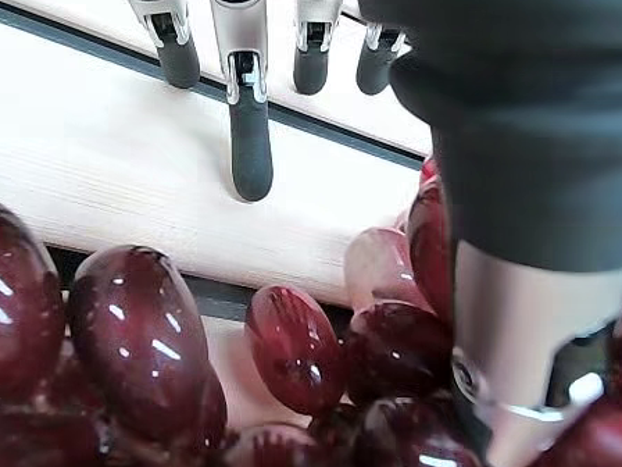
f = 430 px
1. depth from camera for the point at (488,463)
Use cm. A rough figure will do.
Roughly 8 cm.
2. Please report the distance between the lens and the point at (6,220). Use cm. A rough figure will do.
I'd estimate 8 cm.
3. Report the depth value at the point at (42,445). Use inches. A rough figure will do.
That's 3 in.
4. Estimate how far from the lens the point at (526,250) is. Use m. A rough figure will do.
0.06 m or so.
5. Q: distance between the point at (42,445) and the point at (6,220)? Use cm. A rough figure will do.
Just about 4 cm.
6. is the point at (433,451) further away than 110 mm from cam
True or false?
false
